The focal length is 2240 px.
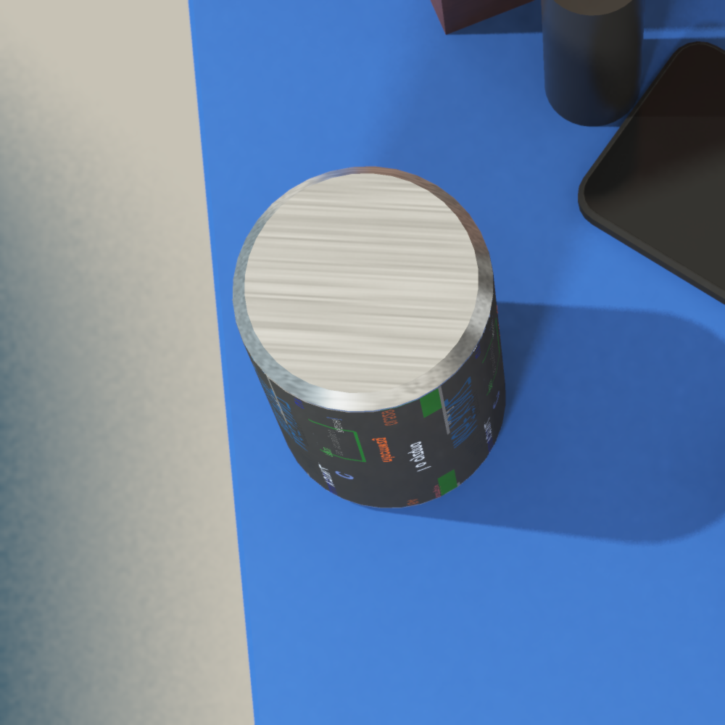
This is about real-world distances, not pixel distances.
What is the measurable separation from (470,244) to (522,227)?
0.122 metres

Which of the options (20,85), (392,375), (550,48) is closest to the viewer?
(392,375)

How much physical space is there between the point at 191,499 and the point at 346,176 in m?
0.741

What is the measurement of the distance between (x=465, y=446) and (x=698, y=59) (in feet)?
0.542

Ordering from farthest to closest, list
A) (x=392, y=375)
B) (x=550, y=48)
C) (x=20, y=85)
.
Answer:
(x=20, y=85) > (x=550, y=48) > (x=392, y=375)

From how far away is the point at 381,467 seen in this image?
671 millimetres

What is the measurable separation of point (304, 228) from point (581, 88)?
14.0 cm

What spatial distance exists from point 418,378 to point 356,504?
0.372 feet

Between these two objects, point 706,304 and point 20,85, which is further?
point 20,85

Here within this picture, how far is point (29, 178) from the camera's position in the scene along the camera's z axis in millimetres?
1439

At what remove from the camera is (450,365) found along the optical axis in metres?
0.618

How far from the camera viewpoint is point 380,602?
709 millimetres

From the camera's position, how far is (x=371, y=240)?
2.069ft

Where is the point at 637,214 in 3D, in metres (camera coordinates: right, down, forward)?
(0.090, -0.049, 0.735)

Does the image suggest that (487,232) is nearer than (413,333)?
No

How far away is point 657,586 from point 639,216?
123 millimetres

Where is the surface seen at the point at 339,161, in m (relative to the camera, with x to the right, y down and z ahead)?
(-0.008, -0.068, 0.760)

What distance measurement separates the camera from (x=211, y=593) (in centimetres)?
133.8

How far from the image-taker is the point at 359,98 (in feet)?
2.517

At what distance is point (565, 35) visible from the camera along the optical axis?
69.8 centimetres

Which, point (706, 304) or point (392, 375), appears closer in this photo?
point (392, 375)

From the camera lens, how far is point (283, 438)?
73.0cm

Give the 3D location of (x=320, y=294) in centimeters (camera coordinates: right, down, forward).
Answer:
(-1.2, -1.9, 62.7)
